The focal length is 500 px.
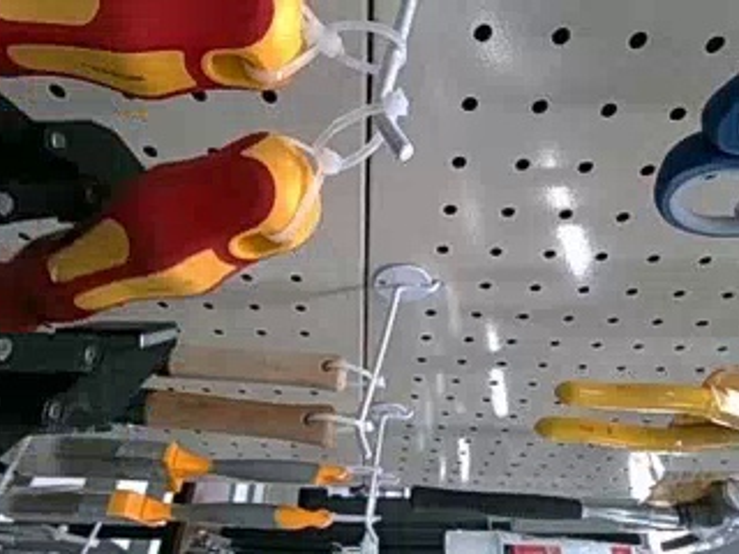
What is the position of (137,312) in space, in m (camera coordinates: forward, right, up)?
(0.326, -0.151, -0.023)

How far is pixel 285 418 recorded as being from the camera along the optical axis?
9.41 inches

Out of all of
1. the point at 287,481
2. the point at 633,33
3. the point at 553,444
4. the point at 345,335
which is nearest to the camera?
the point at 633,33

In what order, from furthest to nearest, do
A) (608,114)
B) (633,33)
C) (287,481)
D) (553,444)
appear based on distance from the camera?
(553,444) > (287,481) > (608,114) > (633,33)

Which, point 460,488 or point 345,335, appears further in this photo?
point 460,488

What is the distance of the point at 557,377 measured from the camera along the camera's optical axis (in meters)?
0.381

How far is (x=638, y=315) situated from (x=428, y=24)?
0.232 meters

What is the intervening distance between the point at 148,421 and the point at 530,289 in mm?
219

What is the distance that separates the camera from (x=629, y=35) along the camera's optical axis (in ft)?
0.600

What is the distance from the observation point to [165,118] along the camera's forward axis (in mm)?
216

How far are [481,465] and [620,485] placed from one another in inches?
7.07

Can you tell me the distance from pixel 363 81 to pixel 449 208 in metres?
0.081

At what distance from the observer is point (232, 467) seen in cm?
38.5

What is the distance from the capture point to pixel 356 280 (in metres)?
0.296

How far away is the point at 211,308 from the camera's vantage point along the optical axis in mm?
322

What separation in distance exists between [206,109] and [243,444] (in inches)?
16.22

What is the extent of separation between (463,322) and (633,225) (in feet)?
0.388

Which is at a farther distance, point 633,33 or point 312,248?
point 312,248

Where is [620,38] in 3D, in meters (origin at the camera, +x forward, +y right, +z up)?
(0.183, 0.094, 0.090)

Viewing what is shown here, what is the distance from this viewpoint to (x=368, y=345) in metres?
0.352

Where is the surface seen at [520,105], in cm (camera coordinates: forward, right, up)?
(20.6, 6.3, 7.2)

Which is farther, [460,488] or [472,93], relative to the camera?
[460,488]

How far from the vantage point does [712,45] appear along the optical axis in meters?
0.184
